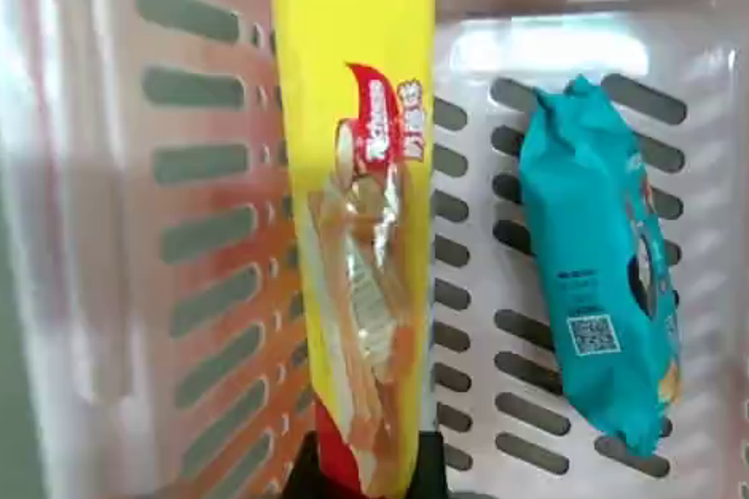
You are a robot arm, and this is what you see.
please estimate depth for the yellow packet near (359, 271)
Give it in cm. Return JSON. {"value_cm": 12.3}
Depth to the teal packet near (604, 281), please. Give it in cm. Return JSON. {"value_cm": 19.8}
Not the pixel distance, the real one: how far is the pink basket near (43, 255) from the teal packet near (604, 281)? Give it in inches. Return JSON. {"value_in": 6.1}
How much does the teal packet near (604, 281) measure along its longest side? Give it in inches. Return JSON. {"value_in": 4.9}
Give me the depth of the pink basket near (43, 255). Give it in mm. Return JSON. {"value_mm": 104}
